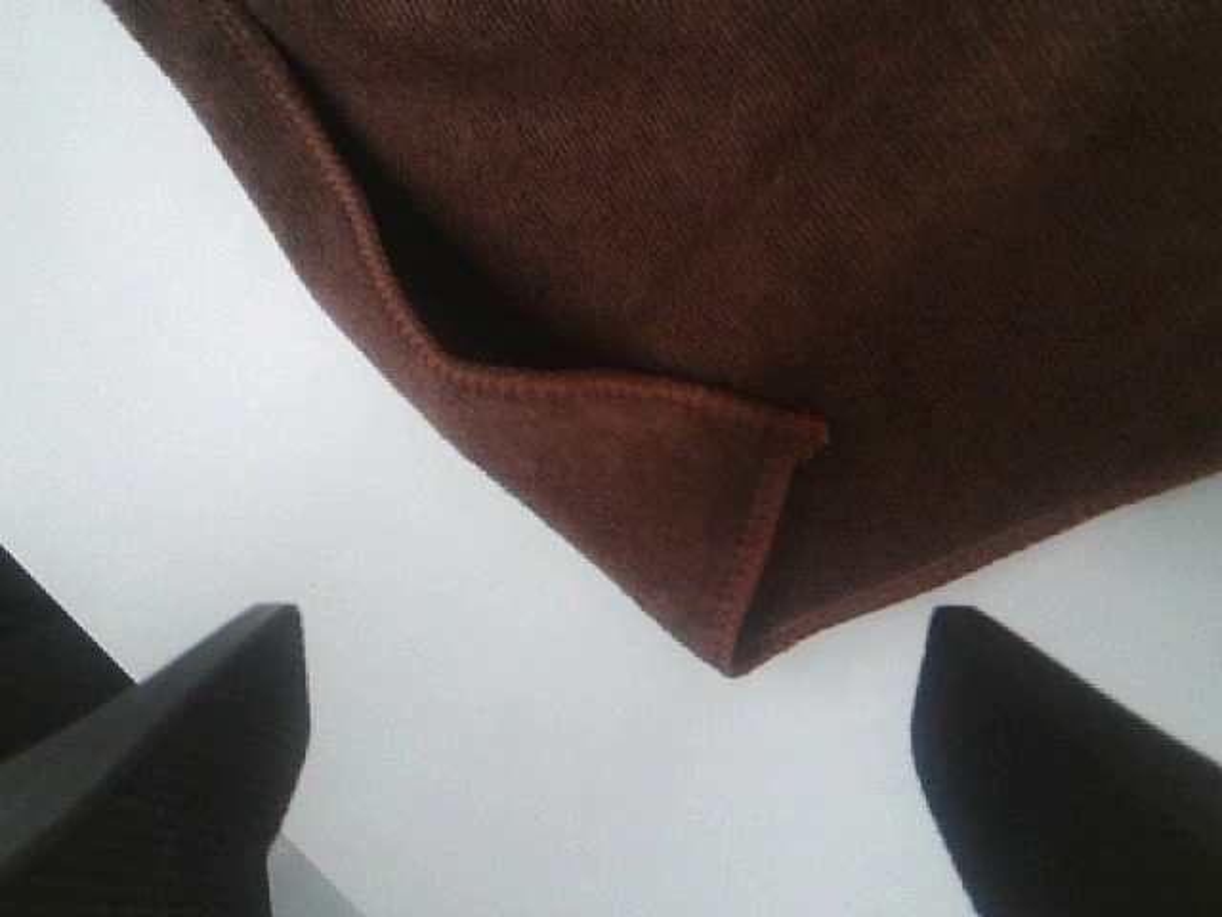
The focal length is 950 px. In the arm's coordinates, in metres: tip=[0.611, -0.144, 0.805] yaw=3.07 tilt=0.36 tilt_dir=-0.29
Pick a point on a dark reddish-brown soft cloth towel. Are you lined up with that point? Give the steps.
Dark reddish-brown soft cloth towel: at (821, 300)
Going straight down, the gripper lands at: (684, 563)
Error right in the picture: about 0.019 m
Error up in the picture: about 0.043 m
Picture right, in the arm's axes = (cos(yaw), sin(yaw)) = (cos(3.07), sin(3.07)) = (-0.997, 0.072)
Picture up, in the arm's axes = (-sin(yaw), cos(yaw)) = (-0.072, -0.997)
Move = error right * picture right + error up * picture up = 0.019 * (-0.997, 0.072) + 0.043 * (-0.072, -0.997) = (-0.022, -0.042) m
Target = tip + move = (0.611, -0.144) + (-0.022, -0.042) = (0.589, -0.186) m
Length of the move = sqrt((-0.022)^2 + (-0.042)^2) = 0.047 m
Lined up (within 0.02 m)? 0.047 >= 0.02, so no
